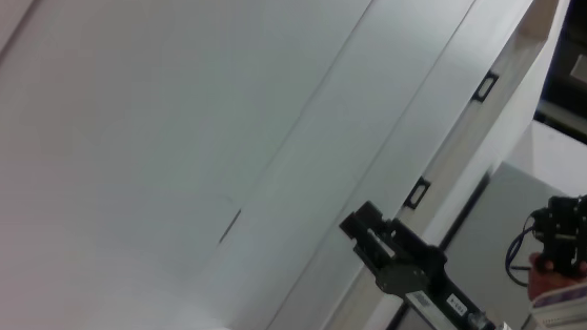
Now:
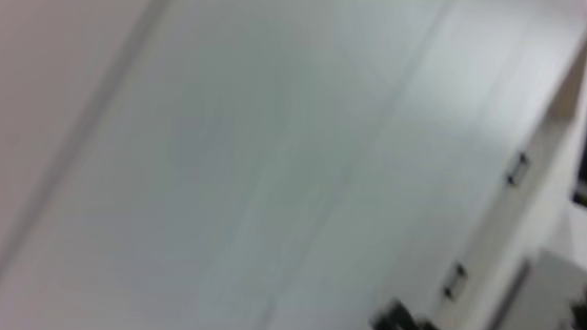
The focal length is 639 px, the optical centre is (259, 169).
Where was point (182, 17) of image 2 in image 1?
out of view
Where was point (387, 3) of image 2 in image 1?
out of view
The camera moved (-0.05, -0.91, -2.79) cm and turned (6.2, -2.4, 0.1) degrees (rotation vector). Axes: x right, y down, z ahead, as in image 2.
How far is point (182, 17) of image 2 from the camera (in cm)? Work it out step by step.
Same point in image 1: out of view, so can't triangulate
Depth ≈ 40.0 cm
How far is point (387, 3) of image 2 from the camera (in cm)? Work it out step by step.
Same point in image 1: out of view, so can't triangulate
Depth ≈ 57.3 cm
